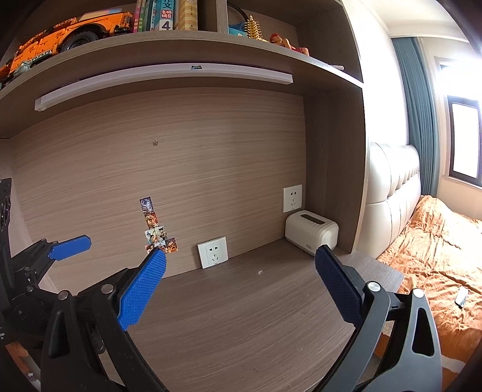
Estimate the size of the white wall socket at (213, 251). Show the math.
Physical size ≈ 8.3 cm
Edges: (199, 256), (227, 248)
Size in pixels = √((227 − 199)² + (256 − 248)²) = 29 px
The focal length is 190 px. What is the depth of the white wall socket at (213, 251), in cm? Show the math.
Depth = focal length × physical size / size in pixels = 190 × 8.3 / 29 = 54.4 cm
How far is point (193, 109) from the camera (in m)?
0.40
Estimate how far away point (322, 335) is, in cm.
26.3
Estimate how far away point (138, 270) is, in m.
0.08
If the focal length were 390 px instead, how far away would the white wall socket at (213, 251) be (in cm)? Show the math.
Depth = focal length × physical size / size in pixels = 390 × 8.3 / 29 = 111.6 cm
